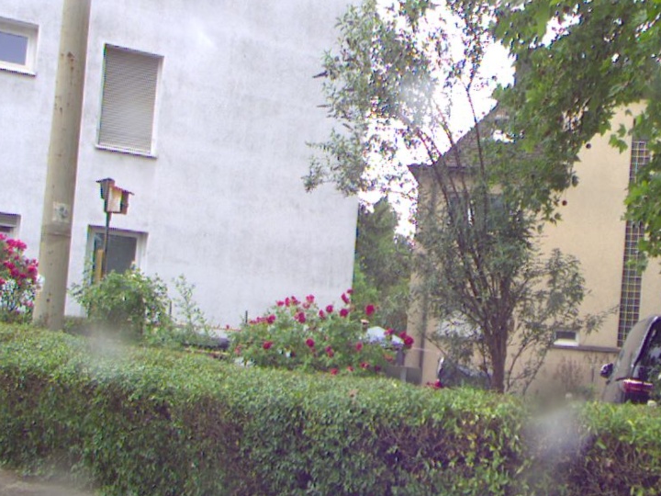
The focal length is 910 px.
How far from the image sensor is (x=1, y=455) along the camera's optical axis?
7.25 m

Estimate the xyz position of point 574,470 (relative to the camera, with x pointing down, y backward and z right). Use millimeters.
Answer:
(988, -4060, 1132)

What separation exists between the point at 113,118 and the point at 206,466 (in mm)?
10075

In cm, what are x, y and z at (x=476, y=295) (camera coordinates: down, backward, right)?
(38, -733, 120)

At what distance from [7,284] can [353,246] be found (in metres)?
6.86

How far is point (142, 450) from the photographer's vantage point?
19.5 feet

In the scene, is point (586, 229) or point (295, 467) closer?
point (295, 467)

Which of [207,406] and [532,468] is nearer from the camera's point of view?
[532,468]

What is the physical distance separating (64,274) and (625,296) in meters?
20.9

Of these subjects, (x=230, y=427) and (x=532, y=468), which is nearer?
(x=532, y=468)

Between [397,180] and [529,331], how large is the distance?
1.54 metres

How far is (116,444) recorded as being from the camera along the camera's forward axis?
20.3 ft

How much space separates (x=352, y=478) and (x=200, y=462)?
3.94 feet

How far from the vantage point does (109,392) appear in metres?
6.17

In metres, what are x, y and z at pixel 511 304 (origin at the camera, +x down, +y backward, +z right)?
(0.47, -7.69, 1.56)

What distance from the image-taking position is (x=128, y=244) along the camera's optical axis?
14.7m

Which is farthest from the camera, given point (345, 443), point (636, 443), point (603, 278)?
point (603, 278)

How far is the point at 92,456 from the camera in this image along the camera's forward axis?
6.36m

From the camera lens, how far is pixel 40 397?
660 centimetres

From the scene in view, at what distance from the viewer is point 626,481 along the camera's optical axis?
3913mm

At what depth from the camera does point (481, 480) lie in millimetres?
4288

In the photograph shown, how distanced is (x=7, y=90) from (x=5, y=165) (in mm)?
1066

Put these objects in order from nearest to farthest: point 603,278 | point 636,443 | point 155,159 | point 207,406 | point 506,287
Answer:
point 636,443
point 207,406
point 506,287
point 155,159
point 603,278
